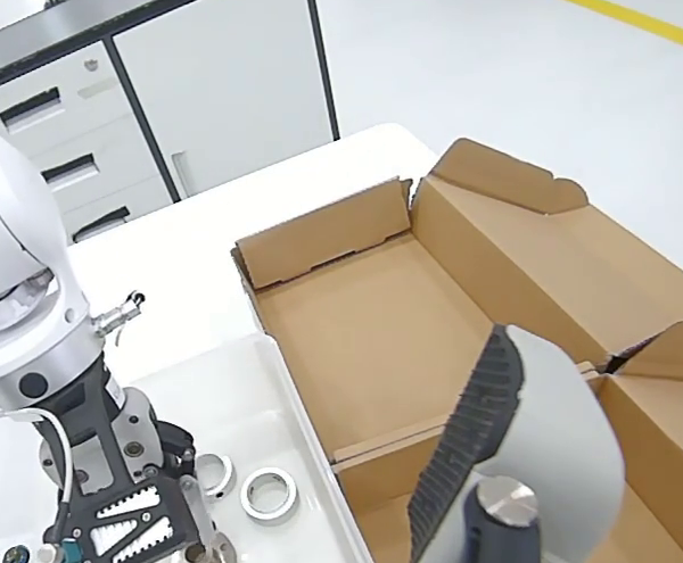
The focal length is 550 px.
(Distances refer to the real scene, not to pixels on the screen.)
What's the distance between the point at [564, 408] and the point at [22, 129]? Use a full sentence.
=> From the point at [564, 408] to the point at [22, 129] it is 1.118 m.
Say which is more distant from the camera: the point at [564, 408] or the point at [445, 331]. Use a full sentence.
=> From the camera's viewpoint, the farther of the point at [564, 408] and the point at [445, 331] is the point at [445, 331].
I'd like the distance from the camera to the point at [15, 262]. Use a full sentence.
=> Along the camera's viewing axis, the point at [15, 262] is 0.246 m out.
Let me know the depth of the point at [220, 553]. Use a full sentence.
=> From the viewpoint of this photo, the point at [220, 553] is 0.412 m away.
